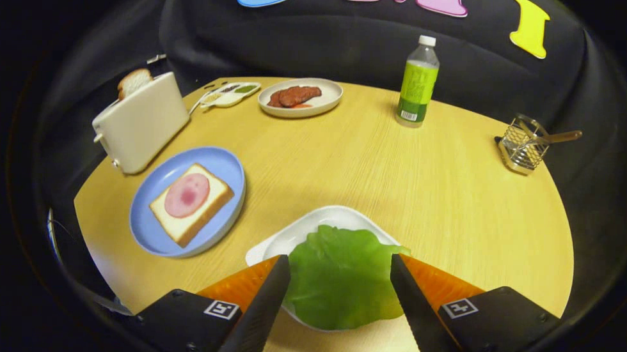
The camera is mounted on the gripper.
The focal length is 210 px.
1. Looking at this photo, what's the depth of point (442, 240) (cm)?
Approx. 19.6cm
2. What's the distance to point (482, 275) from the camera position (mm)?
Approx. 150mm
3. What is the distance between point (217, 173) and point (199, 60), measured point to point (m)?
Approx. 0.862m
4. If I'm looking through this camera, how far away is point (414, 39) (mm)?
Approx. 416mm
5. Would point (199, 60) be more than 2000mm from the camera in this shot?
No
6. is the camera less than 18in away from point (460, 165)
Yes
